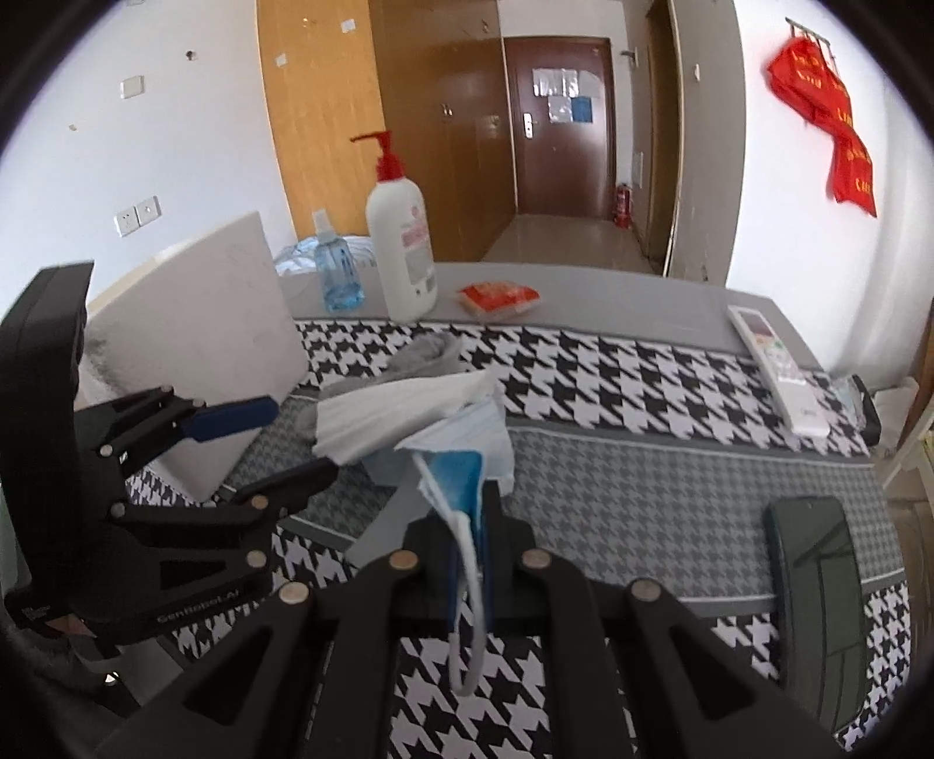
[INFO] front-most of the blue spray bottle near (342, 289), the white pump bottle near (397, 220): white pump bottle
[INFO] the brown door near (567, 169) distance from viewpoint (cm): 292.9
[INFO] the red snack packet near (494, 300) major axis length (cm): 8.0
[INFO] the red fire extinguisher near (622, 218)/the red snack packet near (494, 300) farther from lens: red fire extinguisher
